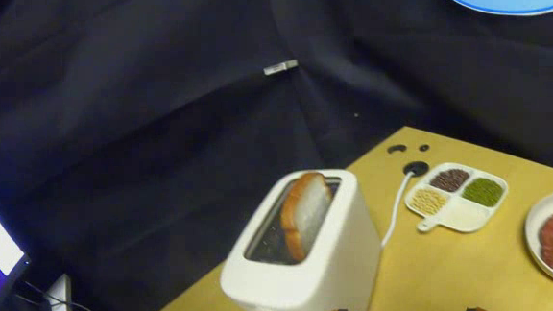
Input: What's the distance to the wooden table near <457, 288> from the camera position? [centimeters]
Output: 33.2
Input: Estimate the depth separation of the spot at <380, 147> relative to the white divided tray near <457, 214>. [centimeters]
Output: 31.2
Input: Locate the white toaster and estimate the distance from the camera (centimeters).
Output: <300, 253>, 29.7 centimeters
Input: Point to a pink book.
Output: Pink book not found
